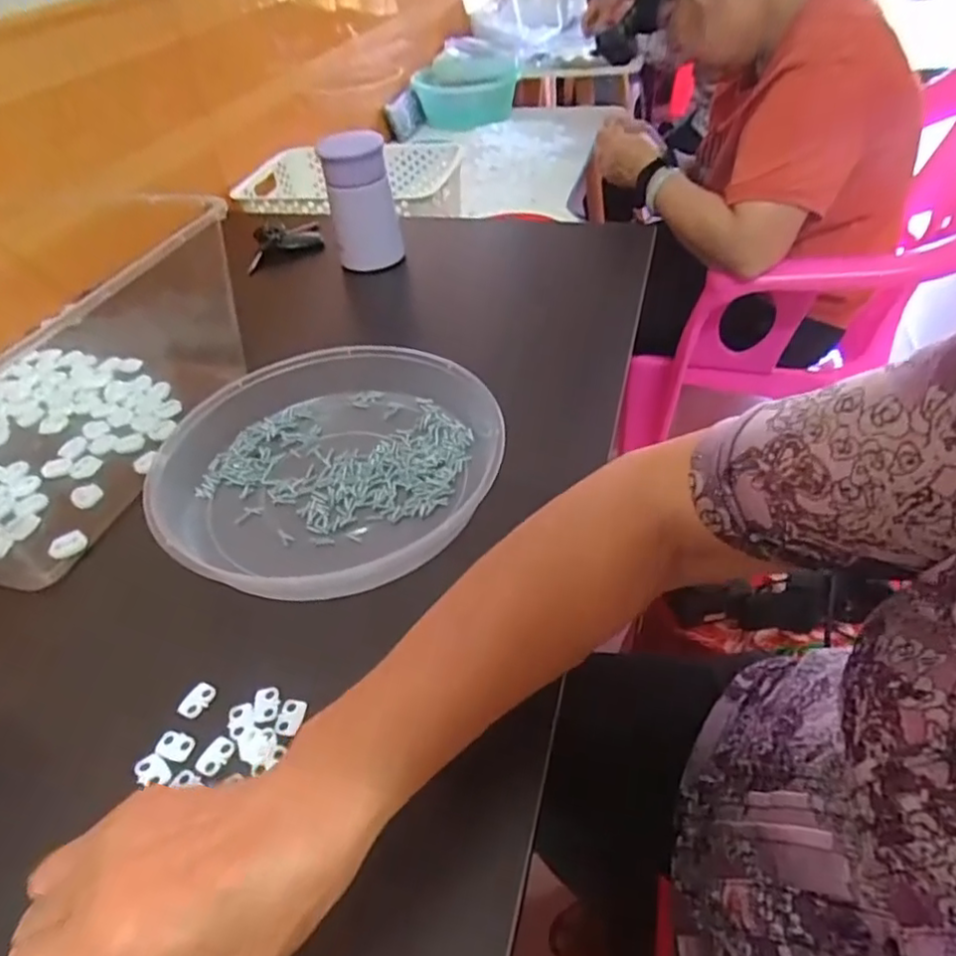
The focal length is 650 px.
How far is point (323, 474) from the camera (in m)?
0.437
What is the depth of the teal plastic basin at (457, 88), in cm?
157.9
